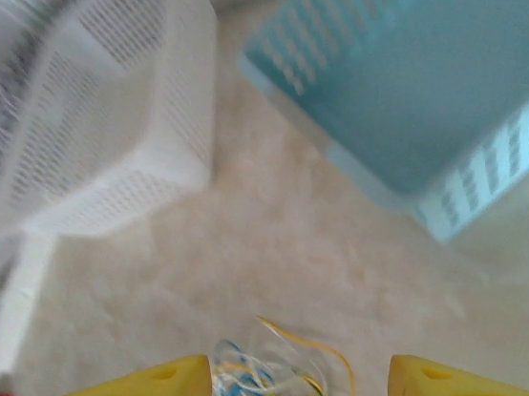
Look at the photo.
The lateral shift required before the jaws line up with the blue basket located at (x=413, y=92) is 9.1 cm right.
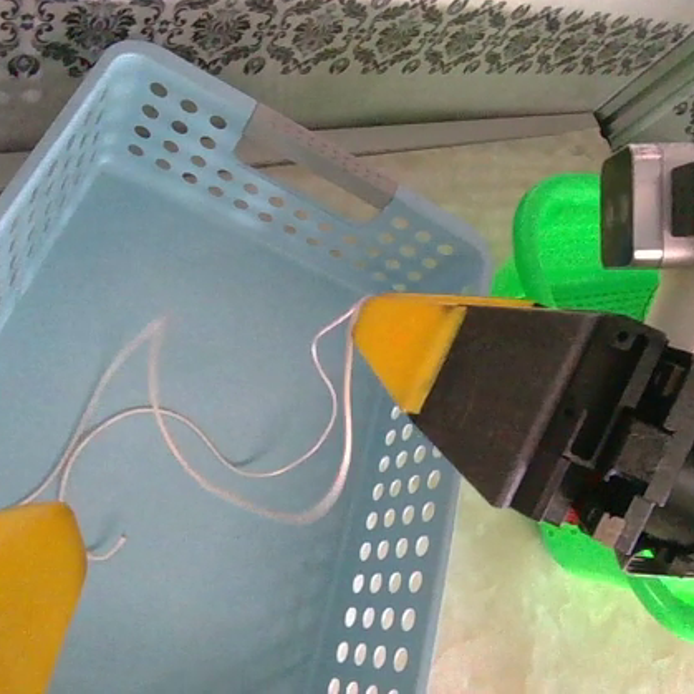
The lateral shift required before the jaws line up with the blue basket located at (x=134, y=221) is 14.1 cm left.
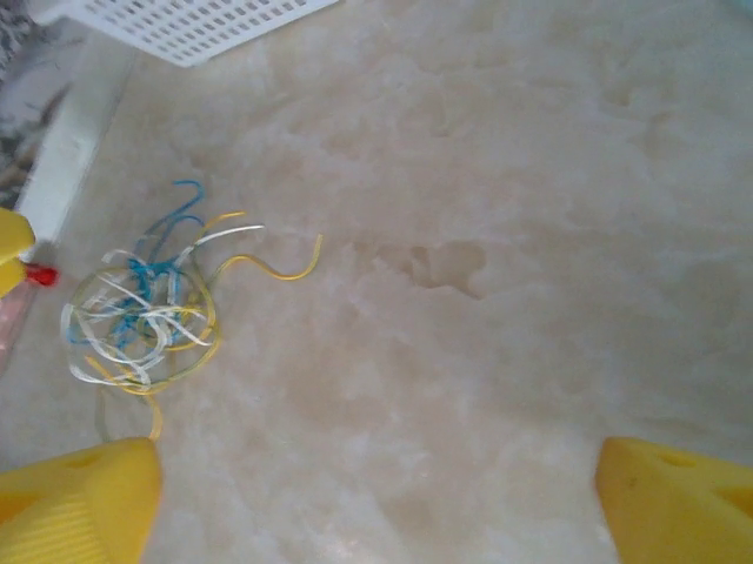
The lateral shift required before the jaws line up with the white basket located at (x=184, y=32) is 14.2 cm left.
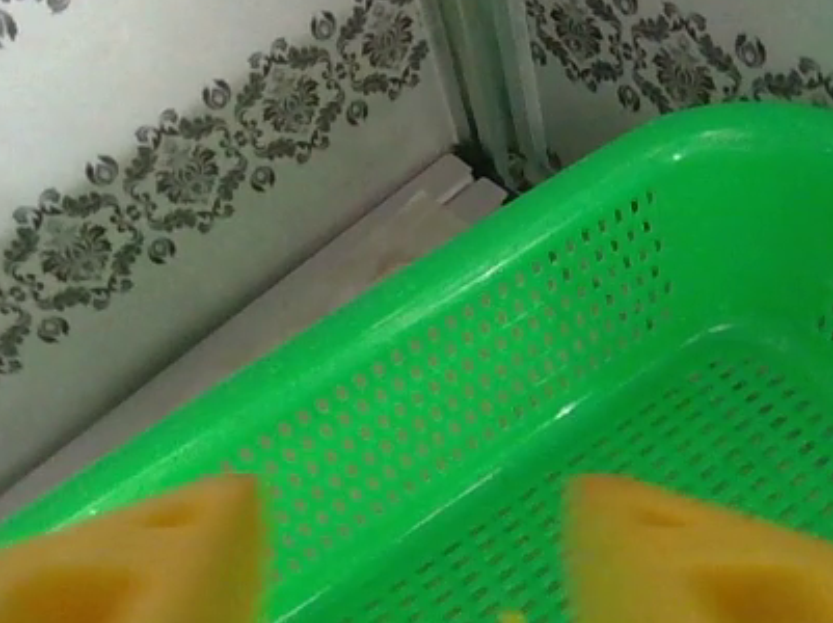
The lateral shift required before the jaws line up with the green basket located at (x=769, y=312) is 14.1 cm right.
